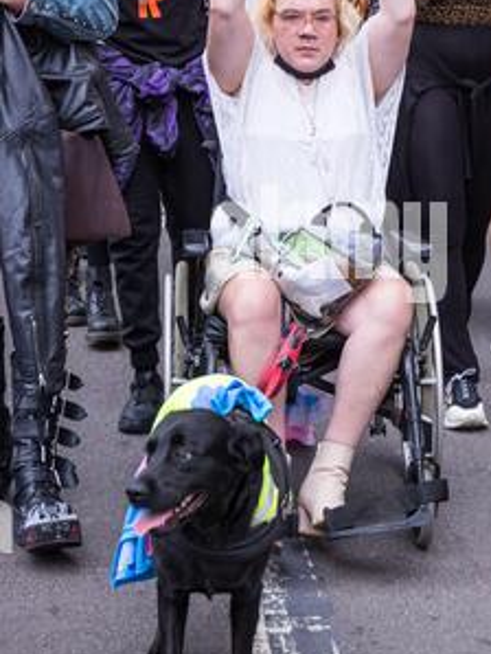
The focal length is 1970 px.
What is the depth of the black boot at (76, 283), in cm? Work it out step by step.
Endpoints: (76, 248), (76, 327)
True size ≈ 32.9 cm
Size in the image = 327 − 248 = 79 px
Distance = focal length × true size / size in the image = 1970 × 32.9 / 79 = 820.4 cm
